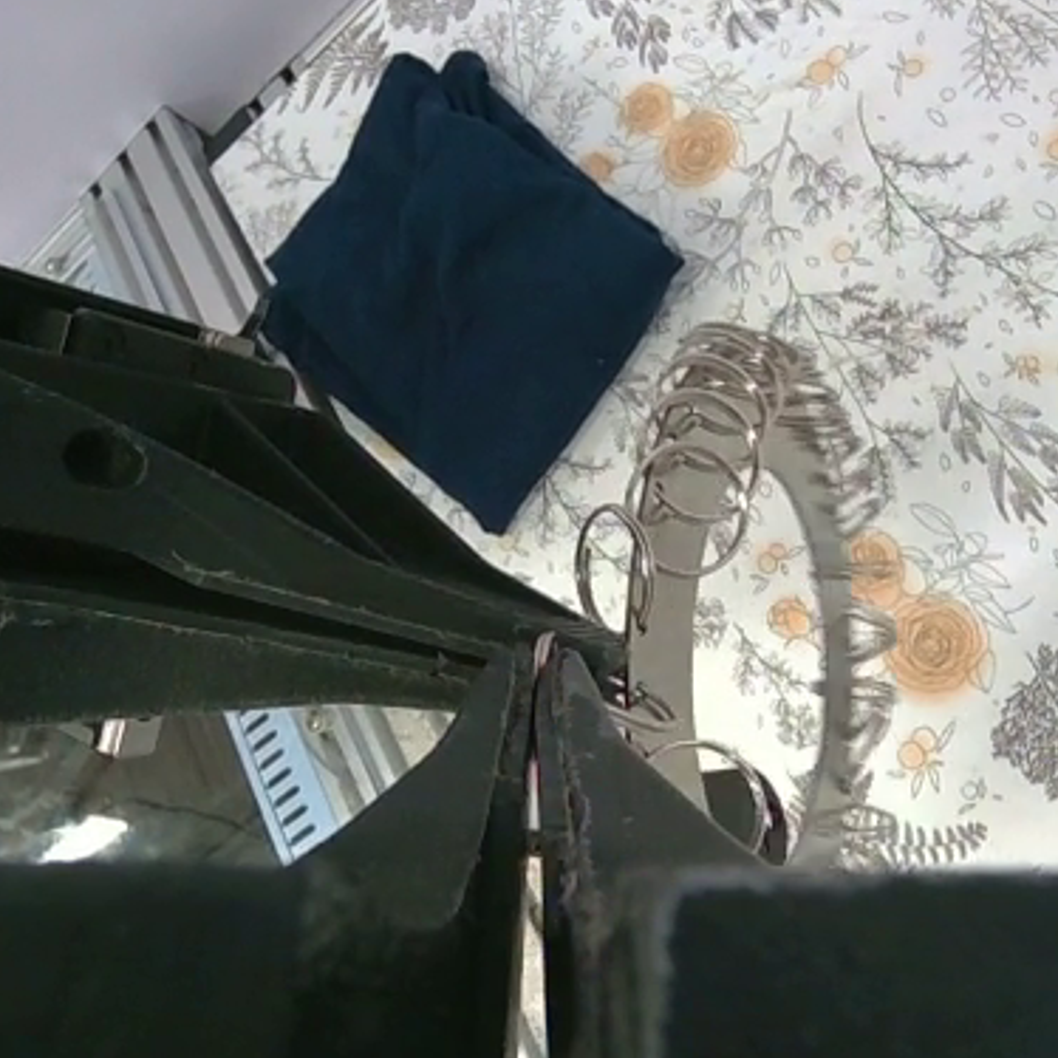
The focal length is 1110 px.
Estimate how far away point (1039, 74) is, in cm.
46.1
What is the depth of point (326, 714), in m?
0.564
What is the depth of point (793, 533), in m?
0.470
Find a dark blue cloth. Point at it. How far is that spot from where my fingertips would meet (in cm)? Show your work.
Where the fingertips would meet: pixel (539, 666), depth ≈ 14.9 cm
Dark blue cloth: pixel (468, 289), depth ≈ 54.0 cm
Forward = object depth − fingertip depth = 54.0 − 14.9 = 39.1 cm
Right of the fingertips ≈ -3.7 cm
Down from the fingertips ≈ -13.4 cm
Straight-line distance = √(forward² + right² + down²) = √(39.1² + (-3.7)² + (-13.4)²) = 41.5 cm
